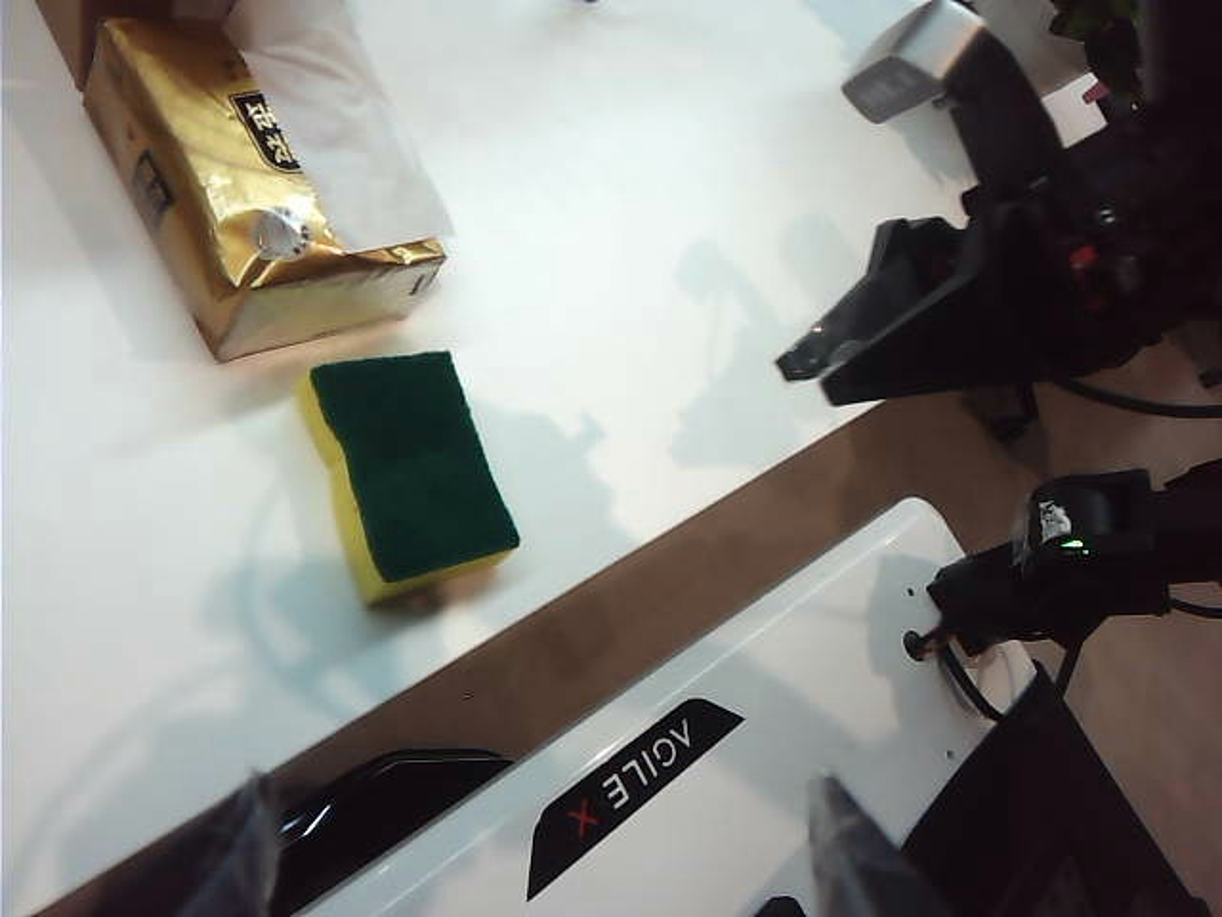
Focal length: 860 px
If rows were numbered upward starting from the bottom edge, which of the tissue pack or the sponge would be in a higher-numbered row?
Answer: The tissue pack.
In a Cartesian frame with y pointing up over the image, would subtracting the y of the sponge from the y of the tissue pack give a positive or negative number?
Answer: Positive.
